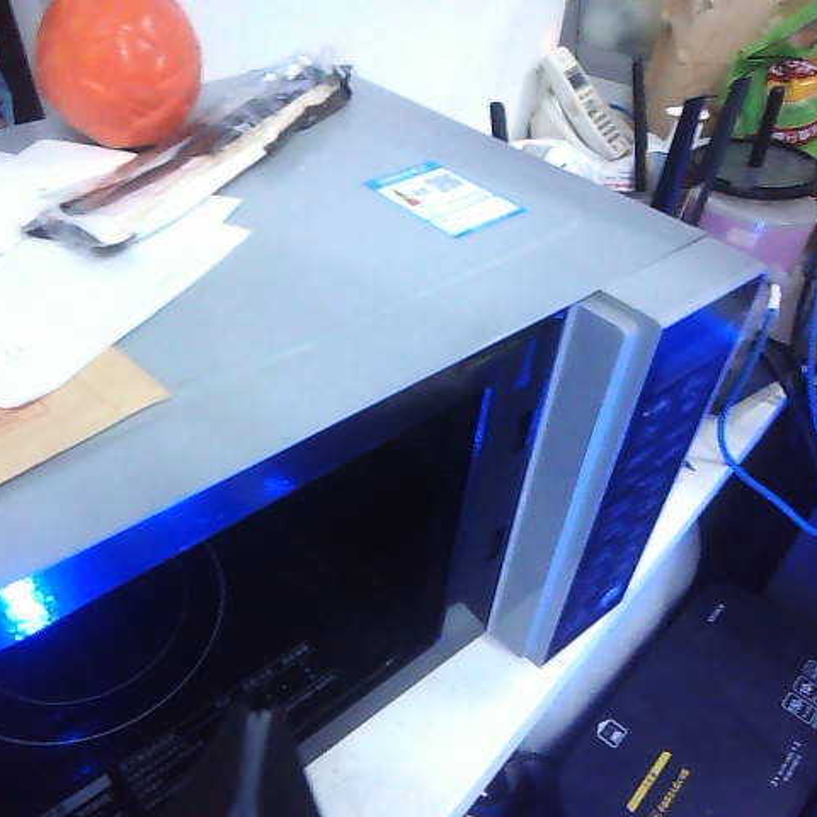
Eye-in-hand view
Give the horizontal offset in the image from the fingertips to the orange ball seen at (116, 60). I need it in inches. The lateral move that lines the hand up with the orange ball seen at (116, 60) is 3.4in to the left.
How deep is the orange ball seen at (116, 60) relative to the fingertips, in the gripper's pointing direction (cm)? The approach-axis offset between the TCP and the orange ball seen at (116, 60) is 29.9cm.
